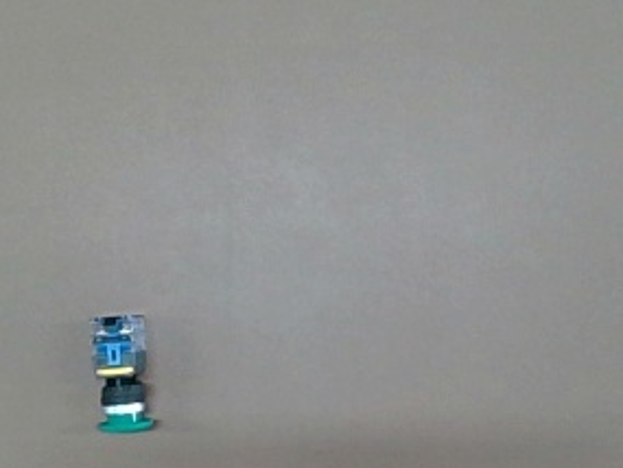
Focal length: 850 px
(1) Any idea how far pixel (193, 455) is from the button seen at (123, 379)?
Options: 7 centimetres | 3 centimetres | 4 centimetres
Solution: 7 centimetres
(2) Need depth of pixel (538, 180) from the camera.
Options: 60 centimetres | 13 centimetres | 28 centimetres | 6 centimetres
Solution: 60 centimetres
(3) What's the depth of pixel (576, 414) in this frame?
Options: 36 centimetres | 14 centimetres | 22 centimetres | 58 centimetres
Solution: 58 centimetres
